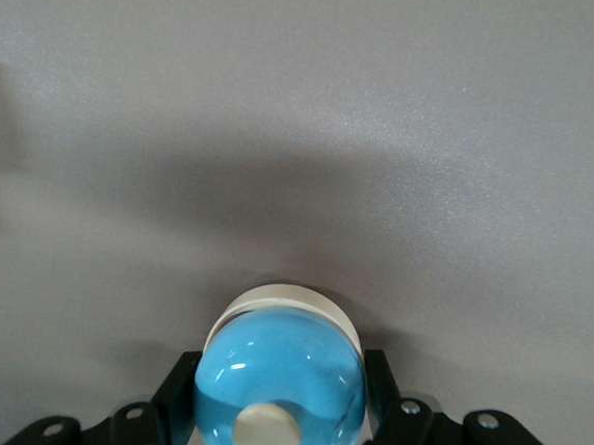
Q: What distance separates the surface at 8,385 from the camera?
A: 0.174 meters
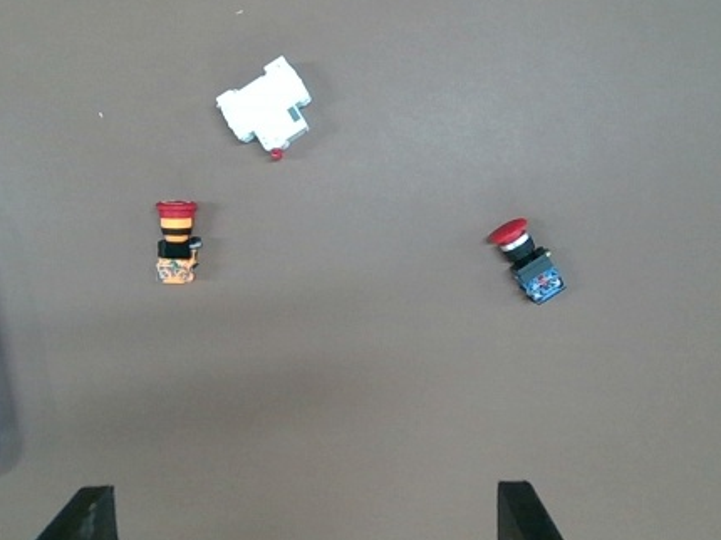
Q: What distance separates the surface at 250,135 from the camera?
A: 0.597 meters
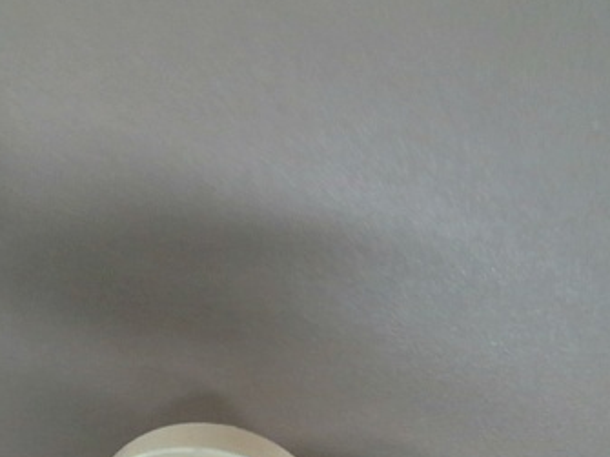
Q: What distance separates the surface at 312,64 from the camera?
A: 0.205 meters
